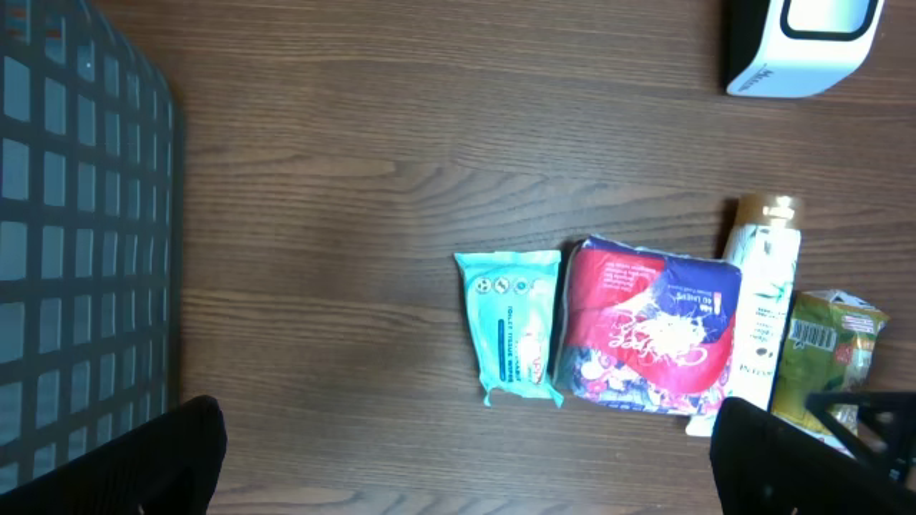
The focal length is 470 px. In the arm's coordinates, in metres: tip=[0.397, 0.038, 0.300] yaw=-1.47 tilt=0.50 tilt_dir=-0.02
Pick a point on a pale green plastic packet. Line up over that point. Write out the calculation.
Pale green plastic packet: pixel (510, 278)
Going straight down, the gripper lands at: (434, 311)
Error right in the image ≈ 0.060 m
Error up in the image ≈ 0.030 m
Image right, in the arm's axes = (cos(yaw), sin(yaw)) = (cos(-1.47), sin(-1.47)) = (0.101, -0.995)
Image up, in the arm's axes = (-sin(yaw), cos(yaw)) = (0.995, 0.101)
Move = error right * image right + error up * image up = 0.060 * (0.101, -0.995) + 0.030 * (0.995, 0.101) = (0.036, -0.057) m
New position = tip + move = (0.397, 0.038) + (0.036, -0.057) = (0.433, -0.019) m
Length of the move = sqrt(0.036^2 + (-0.057)^2) = 0.067 m
Already lined up (within 0.02 m)? 0.067 >= 0.02, so no
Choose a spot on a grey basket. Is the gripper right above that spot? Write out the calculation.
Grey basket: pixel (90, 123)
Going straight down, the gripper lands at: (434, 311)
Error right in the image ≈ -0.193 m
Error up in the image ≈ 0.114 m
Image right, in the arm's axes = (cos(yaw), sin(yaw)) = (cos(-1.47), sin(-1.47)) = (0.101, -0.995)
Image up, in the arm's axes = (-sin(yaw), cos(yaw)) = (0.995, 0.101)
Move = error right * image right + error up * image up = -0.193 * (0.101, -0.995) + 0.114 * (0.995, 0.101) = (0.094, 0.204) m
New position = tip + move = (0.397, 0.038) + (0.094, 0.204) = (0.491, 0.242) m
Length of the move = sqrt(0.094^2 + 0.204^2) = 0.225 m
Lined up (within 0.02 m)? 0.225 >= 0.02, so no
